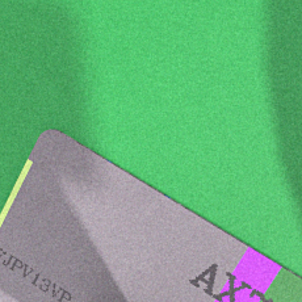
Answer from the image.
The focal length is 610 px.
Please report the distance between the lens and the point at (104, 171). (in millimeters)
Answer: 115 millimeters, roughly.
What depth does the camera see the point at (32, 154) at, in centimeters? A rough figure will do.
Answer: Maybe 12 centimeters.
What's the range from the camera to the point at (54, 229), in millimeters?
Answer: 120 millimeters or so.
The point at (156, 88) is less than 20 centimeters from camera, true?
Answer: Yes.
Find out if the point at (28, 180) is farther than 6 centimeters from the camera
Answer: Yes.
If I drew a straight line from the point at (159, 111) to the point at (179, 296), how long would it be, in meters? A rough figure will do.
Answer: Approximately 0.04 meters.
